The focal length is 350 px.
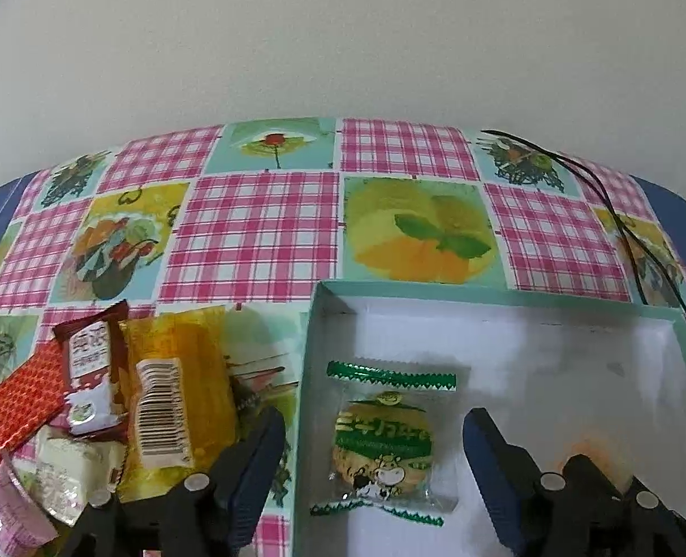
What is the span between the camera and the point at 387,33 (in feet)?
0.89

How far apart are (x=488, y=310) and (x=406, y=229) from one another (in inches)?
3.23

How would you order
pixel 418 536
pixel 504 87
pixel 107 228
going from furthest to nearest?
pixel 504 87, pixel 107 228, pixel 418 536

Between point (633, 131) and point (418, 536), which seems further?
point (633, 131)

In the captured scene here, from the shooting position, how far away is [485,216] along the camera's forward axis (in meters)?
0.25

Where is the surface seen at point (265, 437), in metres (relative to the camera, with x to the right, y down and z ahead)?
(-0.023, 0.045, 0.090)

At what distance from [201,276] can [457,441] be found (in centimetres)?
18.7

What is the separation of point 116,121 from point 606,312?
50.9 cm

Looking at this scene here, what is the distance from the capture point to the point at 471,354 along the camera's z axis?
189mm

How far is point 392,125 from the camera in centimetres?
32.3

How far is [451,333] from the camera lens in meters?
0.20

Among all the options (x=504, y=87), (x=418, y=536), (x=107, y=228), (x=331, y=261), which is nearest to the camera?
(x=418, y=536)

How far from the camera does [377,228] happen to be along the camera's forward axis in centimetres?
24.1

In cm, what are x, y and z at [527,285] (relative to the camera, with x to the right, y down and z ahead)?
(12.8, 0.2, 21.8)

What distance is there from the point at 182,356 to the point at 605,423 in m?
0.25

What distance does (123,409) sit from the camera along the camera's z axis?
0.501ft

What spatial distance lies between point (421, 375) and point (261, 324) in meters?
0.10

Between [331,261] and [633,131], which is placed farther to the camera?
[633,131]

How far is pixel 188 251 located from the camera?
9.10 inches

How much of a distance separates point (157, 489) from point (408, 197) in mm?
249

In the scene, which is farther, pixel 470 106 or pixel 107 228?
pixel 470 106

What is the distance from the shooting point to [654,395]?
0.548 feet

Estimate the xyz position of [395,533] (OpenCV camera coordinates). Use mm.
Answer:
(23, 122, 133)
